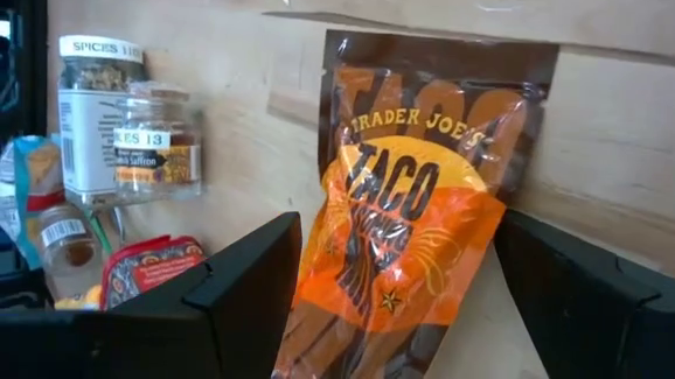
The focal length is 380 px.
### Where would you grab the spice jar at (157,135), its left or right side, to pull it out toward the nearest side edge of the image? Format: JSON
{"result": "left"}

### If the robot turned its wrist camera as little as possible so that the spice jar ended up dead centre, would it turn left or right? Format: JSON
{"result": "left"}

